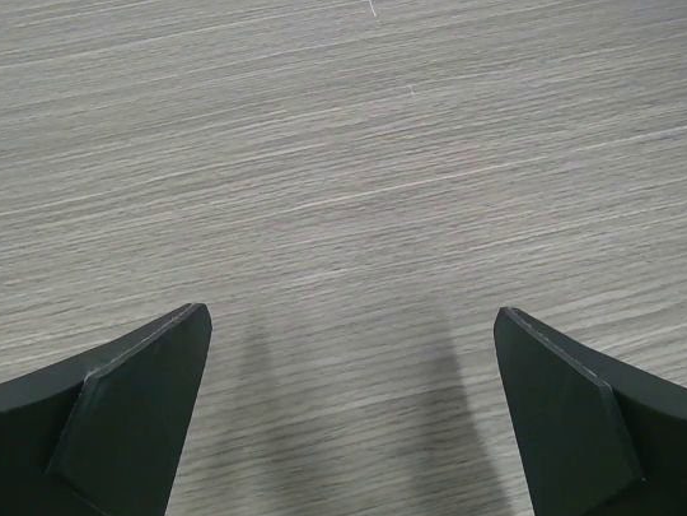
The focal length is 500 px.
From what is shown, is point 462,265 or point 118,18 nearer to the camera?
point 462,265

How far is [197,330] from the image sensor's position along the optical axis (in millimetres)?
143

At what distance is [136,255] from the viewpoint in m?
0.219

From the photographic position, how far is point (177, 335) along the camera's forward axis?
128 mm

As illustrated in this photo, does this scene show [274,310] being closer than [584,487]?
No

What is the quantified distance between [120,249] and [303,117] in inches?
4.19

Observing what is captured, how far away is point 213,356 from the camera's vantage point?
0.197 metres

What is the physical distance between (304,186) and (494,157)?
0.090 metres

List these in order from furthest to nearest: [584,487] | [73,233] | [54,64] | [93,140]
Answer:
[54,64]
[93,140]
[73,233]
[584,487]

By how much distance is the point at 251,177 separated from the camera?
23.5 centimetres

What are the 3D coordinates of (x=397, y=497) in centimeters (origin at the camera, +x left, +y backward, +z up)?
(-1.9, -17.0, -8.3)

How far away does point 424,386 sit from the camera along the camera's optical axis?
0.614 ft

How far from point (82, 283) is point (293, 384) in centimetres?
10.3

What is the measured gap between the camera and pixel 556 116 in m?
0.243

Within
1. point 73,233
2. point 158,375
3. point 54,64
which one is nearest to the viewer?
point 158,375

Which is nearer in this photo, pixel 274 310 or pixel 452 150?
pixel 274 310

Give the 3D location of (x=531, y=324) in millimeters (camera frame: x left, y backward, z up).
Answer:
(-49, -128, -17)

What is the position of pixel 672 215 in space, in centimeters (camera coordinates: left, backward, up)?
(-14.6, -21.5, 1.9)

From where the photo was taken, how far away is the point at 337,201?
0.227 metres

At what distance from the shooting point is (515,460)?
0.174m

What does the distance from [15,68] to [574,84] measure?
0.987ft

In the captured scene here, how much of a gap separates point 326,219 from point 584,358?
0.139m

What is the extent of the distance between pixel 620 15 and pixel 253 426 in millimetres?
289
